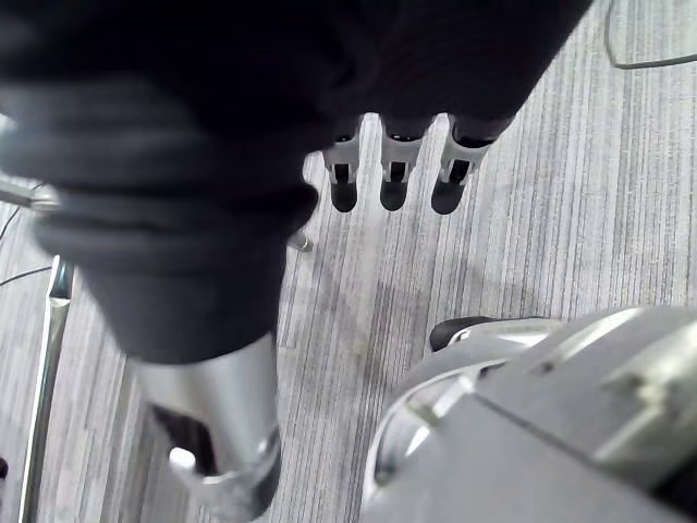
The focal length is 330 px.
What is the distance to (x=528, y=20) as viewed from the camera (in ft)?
0.213

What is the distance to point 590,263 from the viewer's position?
20.19 inches

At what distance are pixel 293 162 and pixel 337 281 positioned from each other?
579 mm

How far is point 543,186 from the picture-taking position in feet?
1.796

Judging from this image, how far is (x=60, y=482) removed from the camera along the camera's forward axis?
0.759 metres

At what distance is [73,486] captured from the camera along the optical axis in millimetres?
746

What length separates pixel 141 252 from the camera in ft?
0.231

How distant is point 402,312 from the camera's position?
59.2 cm

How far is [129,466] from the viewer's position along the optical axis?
71.0 cm

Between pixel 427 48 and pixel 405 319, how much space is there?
1.801ft

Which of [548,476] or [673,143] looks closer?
[548,476]

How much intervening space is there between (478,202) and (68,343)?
38.92 inches

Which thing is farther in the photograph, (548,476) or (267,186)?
(548,476)

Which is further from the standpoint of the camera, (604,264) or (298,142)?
(604,264)

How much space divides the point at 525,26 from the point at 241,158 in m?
0.061

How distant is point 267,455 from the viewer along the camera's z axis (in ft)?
0.397

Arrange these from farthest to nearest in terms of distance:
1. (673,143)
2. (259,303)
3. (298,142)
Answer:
(673,143) → (259,303) → (298,142)

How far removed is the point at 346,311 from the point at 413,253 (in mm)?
164

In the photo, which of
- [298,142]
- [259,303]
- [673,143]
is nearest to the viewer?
[298,142]

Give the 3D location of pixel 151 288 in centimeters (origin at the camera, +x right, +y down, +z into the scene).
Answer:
(-4.4, 0.3, 7.7)

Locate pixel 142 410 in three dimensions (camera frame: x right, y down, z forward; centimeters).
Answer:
(-43.1, 29.9, 72.4)

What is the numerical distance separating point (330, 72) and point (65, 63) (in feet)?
0.136

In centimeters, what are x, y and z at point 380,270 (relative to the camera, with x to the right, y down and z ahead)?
(7.9, -0.7, 61.5)
